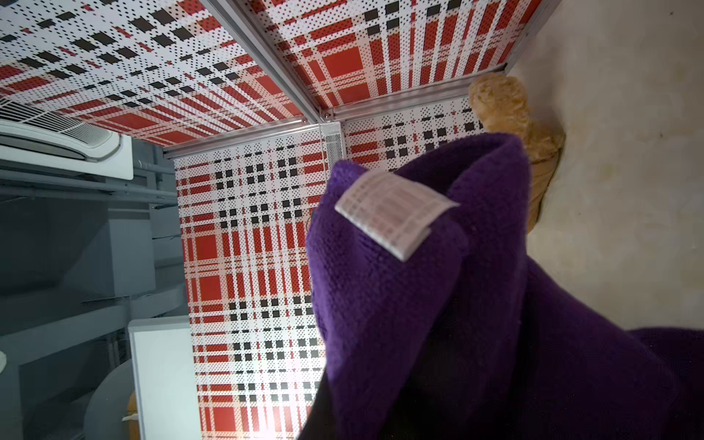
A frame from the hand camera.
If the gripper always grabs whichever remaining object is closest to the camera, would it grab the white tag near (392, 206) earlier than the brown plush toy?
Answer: yes
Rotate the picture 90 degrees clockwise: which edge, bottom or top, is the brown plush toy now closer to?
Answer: bottom
